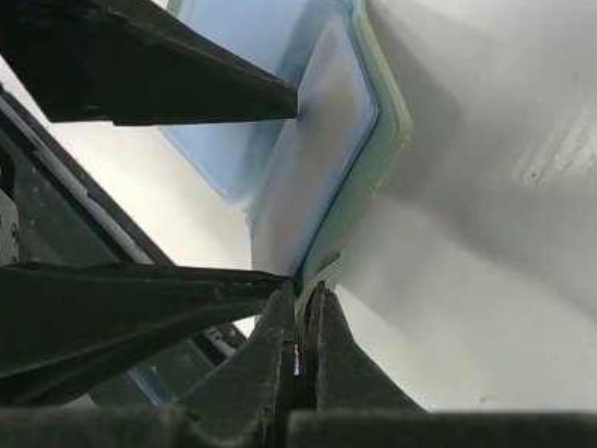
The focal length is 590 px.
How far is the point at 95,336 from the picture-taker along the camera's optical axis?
11.8 cm

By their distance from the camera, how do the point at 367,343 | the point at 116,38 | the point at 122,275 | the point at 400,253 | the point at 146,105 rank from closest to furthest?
the point at 122,275 < the point at 116,38 < the point at 146,105 < the point at 400,253 < the point at 367,343

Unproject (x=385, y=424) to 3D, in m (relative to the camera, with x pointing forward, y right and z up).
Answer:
(0.034, 0.005, -0.012)

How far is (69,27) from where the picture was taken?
5.75 inches

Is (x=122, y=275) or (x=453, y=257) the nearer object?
(x=122, y=275)

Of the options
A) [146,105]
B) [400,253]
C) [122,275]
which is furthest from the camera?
[400,253]

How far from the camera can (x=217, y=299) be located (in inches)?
5.77

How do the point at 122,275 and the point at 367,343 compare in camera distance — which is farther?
the point at 367,343

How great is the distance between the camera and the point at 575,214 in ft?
0.531

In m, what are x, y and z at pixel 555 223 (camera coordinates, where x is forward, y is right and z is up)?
(0.166, 0.074, 0.000)

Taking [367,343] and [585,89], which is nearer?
[585,89]

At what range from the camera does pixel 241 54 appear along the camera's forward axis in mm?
220

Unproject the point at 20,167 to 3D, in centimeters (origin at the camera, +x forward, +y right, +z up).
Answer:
(40.0, -18.4, 3.7)

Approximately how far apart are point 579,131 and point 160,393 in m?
0.279

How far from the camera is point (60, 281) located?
0.375 feet

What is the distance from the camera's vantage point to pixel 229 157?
23.8cm

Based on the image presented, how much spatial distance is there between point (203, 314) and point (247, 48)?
106 mm

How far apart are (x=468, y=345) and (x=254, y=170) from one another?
4.01 inches

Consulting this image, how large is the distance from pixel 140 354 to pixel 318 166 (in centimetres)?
7.2

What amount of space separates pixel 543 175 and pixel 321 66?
0.245 feet

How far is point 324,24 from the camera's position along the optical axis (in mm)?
191

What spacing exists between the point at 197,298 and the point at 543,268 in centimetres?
10.2

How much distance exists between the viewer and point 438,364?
0.208 metres
